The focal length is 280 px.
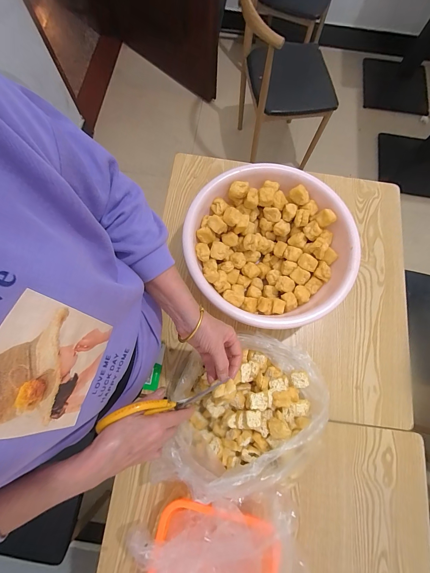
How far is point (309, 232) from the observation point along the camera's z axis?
582 millimetres

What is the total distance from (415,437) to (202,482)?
0.44 metres

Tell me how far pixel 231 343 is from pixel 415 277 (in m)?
0.96

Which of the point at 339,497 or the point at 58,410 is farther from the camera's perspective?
the point at 339,497

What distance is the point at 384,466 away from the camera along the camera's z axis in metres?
0.54

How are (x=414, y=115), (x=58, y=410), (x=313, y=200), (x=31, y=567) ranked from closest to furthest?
(x=58, y=410) < (x=313, y=200) < (x=31, y=567) < (x=414, y=115)

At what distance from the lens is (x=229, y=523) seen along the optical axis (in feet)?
1.44

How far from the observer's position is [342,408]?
576 millimetres

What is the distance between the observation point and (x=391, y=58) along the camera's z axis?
1804 mm

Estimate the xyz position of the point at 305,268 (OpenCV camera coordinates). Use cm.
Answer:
(18.8, -3.8, 57.4)

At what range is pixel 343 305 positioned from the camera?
25.19 inches

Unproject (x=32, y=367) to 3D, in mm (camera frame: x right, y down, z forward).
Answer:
(-146, 64, 220)

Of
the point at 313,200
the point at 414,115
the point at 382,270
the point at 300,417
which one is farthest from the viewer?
the point at 414,115

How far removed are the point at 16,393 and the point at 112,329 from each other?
111 millimetres

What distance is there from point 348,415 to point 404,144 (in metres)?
1.71

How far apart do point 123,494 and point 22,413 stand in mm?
408

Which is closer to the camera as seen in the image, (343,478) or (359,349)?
(343,478)

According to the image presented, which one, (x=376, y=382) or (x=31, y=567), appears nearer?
(x=376, y=382)

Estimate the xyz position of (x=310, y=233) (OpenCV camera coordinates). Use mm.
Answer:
(202, -112, 581)

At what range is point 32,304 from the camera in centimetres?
21.0

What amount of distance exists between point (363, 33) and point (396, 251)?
6.491 feet

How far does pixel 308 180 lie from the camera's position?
1.812 feet

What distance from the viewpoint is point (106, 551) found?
0.49 meters
